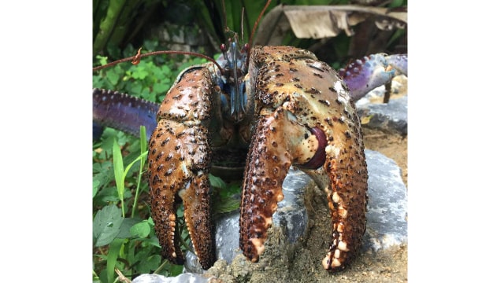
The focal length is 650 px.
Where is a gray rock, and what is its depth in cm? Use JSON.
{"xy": [298, 215], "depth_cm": 54.6}
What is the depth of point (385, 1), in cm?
79.5
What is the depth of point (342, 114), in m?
0.482
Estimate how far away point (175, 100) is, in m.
0.525
